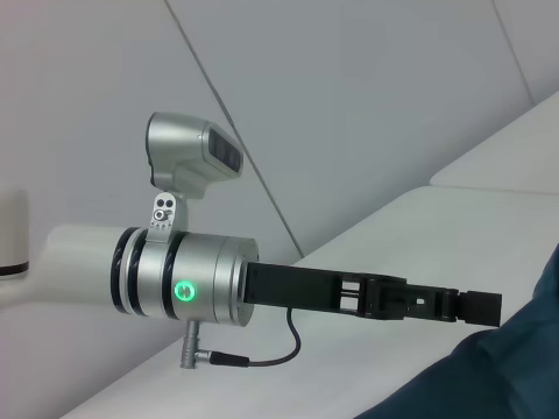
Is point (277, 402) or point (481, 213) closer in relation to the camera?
point (277, 402)

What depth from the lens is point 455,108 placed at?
938 mm

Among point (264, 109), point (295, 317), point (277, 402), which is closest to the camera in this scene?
point (277, 402)

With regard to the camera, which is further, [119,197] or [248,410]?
[119,197]

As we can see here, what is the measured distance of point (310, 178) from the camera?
0.888 m

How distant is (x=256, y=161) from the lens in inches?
33.95

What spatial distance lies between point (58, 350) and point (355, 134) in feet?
1.450

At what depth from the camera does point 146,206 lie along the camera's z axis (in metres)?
0.825

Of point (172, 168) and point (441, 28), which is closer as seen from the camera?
point (172, 168)

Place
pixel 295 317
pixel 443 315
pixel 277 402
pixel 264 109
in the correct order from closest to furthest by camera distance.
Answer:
pixel 443 315
pixel 277 402
pixel 295 317
pixel 264 109

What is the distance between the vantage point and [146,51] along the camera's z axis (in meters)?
0.798

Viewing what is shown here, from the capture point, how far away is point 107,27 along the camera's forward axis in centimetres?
78.0

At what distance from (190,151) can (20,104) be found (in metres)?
0.391

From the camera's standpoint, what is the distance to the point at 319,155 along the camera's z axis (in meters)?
0.887

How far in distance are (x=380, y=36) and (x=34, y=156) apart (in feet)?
1.445

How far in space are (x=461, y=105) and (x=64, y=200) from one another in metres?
0.521

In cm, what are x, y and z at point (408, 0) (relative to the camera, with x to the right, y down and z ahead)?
(16.2, -26.4, 89.5)

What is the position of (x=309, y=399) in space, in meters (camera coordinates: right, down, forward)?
(0.023, 0.150, 0.557)

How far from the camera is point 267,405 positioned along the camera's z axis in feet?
1.910

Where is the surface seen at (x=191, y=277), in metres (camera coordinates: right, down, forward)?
(-0.054, 0.042, 0.432)

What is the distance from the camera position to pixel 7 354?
78.8cm

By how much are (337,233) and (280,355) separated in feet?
0.933

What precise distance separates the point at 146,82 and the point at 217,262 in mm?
426
